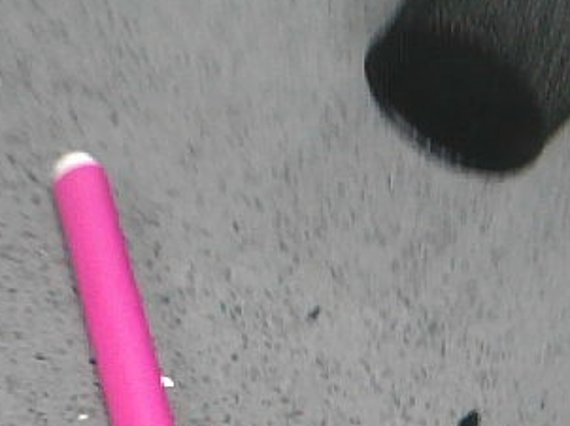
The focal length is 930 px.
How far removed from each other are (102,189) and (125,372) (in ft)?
0.185

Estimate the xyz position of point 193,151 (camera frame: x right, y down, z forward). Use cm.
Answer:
(-3.0, -2.0, 30.3)

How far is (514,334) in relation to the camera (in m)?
0.307

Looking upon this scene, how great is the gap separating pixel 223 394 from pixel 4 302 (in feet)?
0.209

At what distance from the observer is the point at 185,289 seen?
0.896 ft

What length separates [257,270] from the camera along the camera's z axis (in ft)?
0.937

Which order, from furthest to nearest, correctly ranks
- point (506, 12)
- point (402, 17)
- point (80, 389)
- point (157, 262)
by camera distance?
point (402, 17) → point (506, 12) → point (157, 262) → point (80, 389)

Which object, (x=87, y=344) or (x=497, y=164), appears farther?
(x=497, y=164)

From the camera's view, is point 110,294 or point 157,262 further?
point 157,262

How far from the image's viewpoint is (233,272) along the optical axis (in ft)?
0.926

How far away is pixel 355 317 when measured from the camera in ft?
0.946

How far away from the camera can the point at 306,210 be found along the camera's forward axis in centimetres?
30.6

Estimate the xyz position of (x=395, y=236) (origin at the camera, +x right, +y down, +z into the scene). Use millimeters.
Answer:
(37, 8, 313)

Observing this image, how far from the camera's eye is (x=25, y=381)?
0.240m

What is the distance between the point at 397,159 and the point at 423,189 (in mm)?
15

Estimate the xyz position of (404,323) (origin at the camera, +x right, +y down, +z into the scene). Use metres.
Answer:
(0.038, 0.035, 0.294)

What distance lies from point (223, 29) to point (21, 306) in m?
0.137

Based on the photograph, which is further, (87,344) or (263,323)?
(263,323)

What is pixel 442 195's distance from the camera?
33.3 centimetres

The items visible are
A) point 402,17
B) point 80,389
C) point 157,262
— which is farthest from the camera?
point 402,17

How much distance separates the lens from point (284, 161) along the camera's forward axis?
31.5cm

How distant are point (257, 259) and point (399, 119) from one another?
8.8 cm

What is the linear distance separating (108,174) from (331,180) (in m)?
0.076
